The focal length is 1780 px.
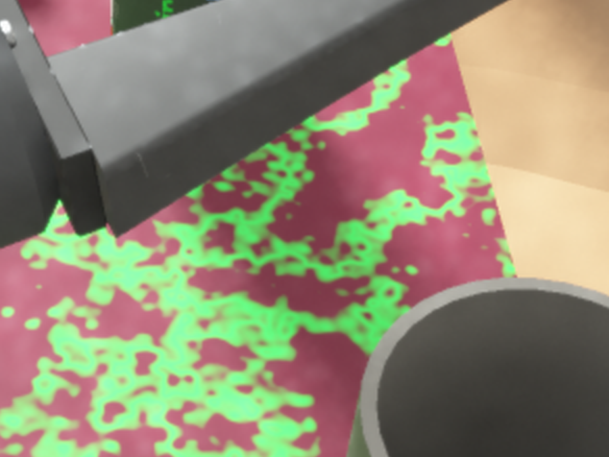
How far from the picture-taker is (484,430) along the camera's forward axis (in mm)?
381

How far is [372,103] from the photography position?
0.529 metres

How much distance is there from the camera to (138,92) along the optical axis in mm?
311

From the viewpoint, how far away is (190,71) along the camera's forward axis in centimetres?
31.4

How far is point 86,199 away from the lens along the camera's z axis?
0.311m

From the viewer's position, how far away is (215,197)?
0.496 meters
